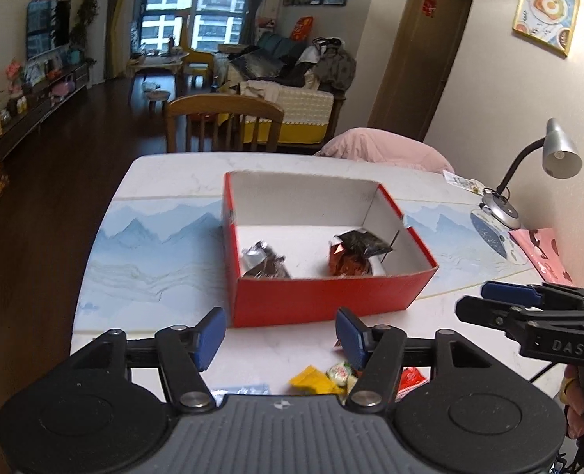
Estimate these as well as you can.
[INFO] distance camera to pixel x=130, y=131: 232 cm
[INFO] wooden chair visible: Y
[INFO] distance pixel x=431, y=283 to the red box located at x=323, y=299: 28 cm
